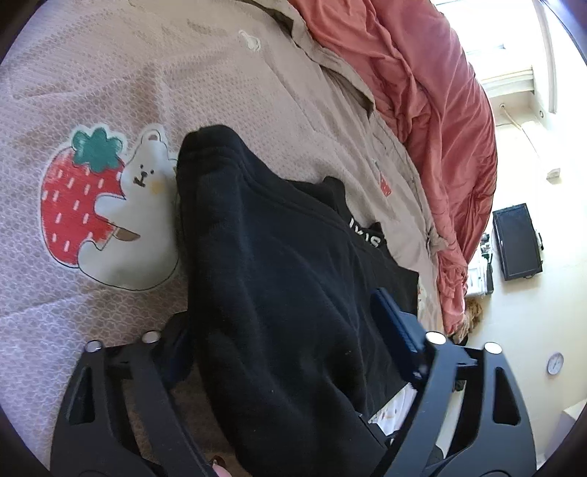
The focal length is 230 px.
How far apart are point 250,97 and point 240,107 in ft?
0.062

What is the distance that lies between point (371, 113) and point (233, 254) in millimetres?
434

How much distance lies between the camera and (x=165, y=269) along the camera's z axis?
98 mm

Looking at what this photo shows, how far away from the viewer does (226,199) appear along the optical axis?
0.282 ft

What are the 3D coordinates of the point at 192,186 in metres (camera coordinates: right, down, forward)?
(-0.042, -0.020, 0.088)

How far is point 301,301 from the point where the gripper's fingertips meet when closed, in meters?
0.016

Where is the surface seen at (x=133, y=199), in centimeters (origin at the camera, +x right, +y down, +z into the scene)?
(-7.9, -1.8, 9.2)

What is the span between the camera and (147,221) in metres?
0.095

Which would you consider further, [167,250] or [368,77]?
[368,77]

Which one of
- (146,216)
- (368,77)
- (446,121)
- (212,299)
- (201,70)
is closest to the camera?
(212,299)

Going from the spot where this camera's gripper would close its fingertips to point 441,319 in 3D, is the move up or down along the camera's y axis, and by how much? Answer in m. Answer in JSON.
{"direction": "down", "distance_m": 0.375}

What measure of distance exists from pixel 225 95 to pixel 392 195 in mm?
358

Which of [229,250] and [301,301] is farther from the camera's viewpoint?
[301,301]

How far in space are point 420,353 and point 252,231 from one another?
0.094 meters

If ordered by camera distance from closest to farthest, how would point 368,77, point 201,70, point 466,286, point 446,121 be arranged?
1. point 201,70
2. point 368,77
3. point 446,121
4. point 466,286

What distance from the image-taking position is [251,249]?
0.109 m

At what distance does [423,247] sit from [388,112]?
41.6 centimetres

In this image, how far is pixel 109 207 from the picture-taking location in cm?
8.2

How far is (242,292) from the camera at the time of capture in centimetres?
7.8

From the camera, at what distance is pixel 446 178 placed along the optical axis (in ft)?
2.189

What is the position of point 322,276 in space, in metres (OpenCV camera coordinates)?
(0.019, 0.026, 0.141)

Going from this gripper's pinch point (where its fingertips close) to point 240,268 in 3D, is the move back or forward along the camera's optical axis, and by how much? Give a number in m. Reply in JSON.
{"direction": "back", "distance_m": 0.049}

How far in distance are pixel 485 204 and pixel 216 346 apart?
1156mm

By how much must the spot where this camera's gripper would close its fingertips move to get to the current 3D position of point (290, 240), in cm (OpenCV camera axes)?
(-0.1, -3.2, 0.0)

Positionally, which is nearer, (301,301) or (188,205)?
(188,205)

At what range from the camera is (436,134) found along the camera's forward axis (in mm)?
474

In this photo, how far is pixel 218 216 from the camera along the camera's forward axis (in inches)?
3.25
